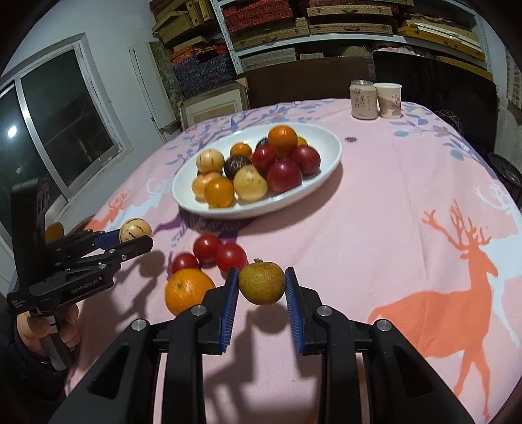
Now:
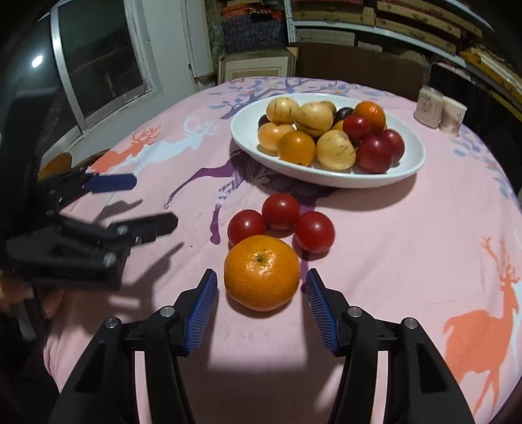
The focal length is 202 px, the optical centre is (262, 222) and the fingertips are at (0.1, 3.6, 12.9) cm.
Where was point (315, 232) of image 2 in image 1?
[227, 259]
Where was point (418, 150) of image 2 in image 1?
[336, 152]
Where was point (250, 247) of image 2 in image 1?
[175, 278]
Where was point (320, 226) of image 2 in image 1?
[231, 253]
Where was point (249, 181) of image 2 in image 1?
[191, 228]
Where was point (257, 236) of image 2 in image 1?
[181, 270]
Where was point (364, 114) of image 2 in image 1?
[274, 140]
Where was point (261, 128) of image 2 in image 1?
[194, 181]
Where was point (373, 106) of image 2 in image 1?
[282, 128]
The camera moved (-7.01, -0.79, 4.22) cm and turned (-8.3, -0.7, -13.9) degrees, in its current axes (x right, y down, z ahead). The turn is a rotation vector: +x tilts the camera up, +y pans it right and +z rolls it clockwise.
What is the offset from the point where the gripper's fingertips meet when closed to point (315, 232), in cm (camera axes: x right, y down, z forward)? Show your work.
Match in image 1: (227, 259)
Lens distortion: small
Corrected for the turn = (227, 259) rotated by (8.3, 0.7, 13.9) degrees = (226, 221)
Shift in x = 226 - 315 = -89 px
Pixels from centre = 226 - 262 = -36 px
Depth = (focal length * move right - pixels from centre * move ahead) / shift = (202 * (-7.01) - (-36) * 4.22) / (-89) = (-1416.02 - (-151.92)) / (-89) = -1264.1 / (-89) = 14.2 cm
Right of the camera = (x - centre x) * depth / focal length = (315 - 262) * 14.2 / 202 = 3.7 cm
Down from the camera = (y - centre y) * depth / focal length = (232 - 222) * 14.2 / 202 = 0.7 cm
From the fingertips = (right, down, depth) - fingertips = (3.7, 0.7, 14.2) - (0.1, 3.6, 12.9) = (3.6, -2.9, 1.3) cm
Between the fingers? no
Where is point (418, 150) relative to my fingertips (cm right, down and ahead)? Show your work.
Match in image 1: (336, 152)
Lens distortion: too large to triangulate
Depth ~ 18.0 cm
Right of the camera ~ 19.2 cm
Down from the camera ~ -8.9 cm
From the fingertips = (right, down, depth) - fingertips = (19.2, -8.9, 18.0) - (0.1, 3.6, 12.9) = (19.1, -12.5, 5.1) cm
Between the fingers? no
